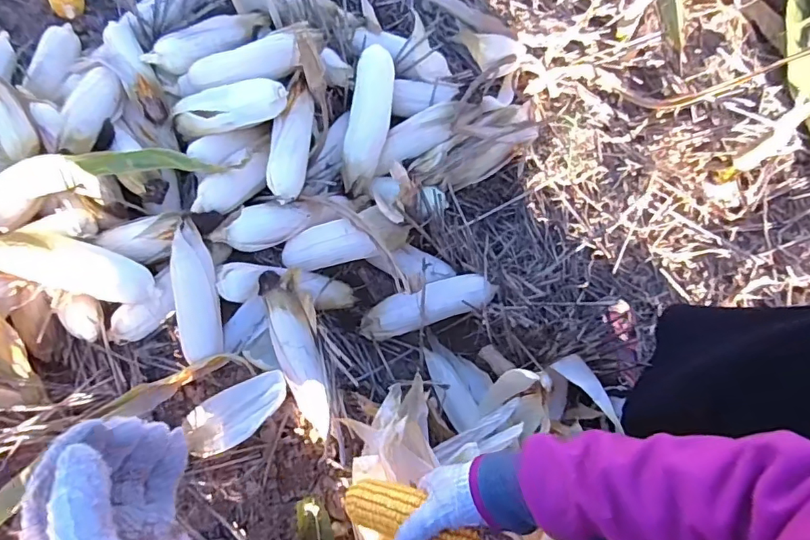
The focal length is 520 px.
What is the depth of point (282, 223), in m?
0.76
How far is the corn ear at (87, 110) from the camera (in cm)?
78.8
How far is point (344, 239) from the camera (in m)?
0.74
